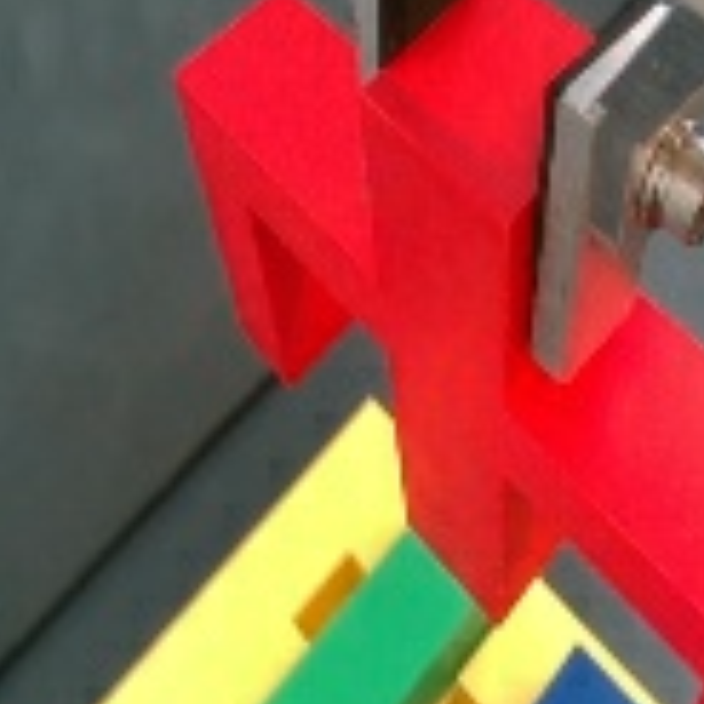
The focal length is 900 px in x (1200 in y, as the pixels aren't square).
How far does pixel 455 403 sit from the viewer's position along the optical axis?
17.0 centimetres

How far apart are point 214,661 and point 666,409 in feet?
0.846

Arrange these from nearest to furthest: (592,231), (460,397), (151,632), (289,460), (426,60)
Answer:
(592,231), (426,60), (460,397), (151,632), (289,460)

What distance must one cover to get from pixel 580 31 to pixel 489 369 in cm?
4.4

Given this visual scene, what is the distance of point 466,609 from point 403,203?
0.676 ft

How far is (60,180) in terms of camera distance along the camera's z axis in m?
0.442

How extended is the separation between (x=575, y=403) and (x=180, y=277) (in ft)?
1.105

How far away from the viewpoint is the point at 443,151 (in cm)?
13.7

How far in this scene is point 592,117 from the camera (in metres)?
0.114

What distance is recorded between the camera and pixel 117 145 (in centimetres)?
45.2

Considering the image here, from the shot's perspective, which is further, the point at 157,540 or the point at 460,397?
the point at 157,540

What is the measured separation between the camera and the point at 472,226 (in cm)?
13.6

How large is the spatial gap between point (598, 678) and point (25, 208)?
0.993ft

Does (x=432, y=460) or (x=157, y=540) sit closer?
(x=432, y=460)

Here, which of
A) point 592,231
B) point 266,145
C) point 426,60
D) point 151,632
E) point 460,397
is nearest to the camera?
point 592,231

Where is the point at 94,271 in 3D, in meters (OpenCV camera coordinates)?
(-0.123, -0.029, 0.448)

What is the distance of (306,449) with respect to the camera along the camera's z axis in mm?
473

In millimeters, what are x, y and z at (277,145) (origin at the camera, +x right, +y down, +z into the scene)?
(-15, -32, 192)

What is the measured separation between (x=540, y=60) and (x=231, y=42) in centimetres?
8.8

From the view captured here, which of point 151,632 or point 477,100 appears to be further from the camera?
point 151,632

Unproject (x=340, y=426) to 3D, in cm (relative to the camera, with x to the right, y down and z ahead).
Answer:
(-0.5, 3.0, 47.6)

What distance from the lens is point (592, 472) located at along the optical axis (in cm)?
14.8

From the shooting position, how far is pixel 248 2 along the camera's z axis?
1.568 feet
